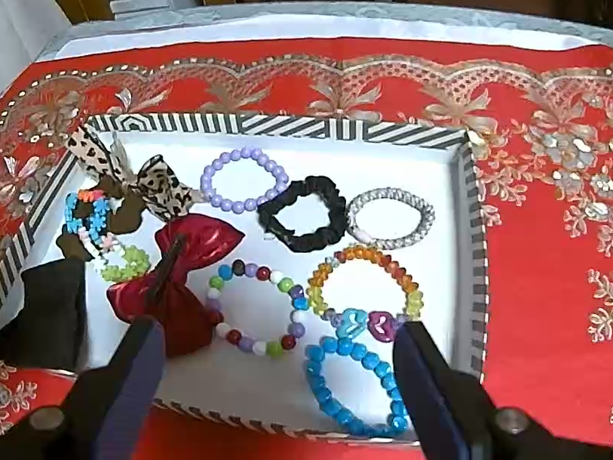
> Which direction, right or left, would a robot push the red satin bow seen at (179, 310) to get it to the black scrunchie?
right
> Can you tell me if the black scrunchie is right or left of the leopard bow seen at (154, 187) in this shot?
right
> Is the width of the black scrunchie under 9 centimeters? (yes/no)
yes
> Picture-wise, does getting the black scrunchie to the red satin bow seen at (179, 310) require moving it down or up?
down
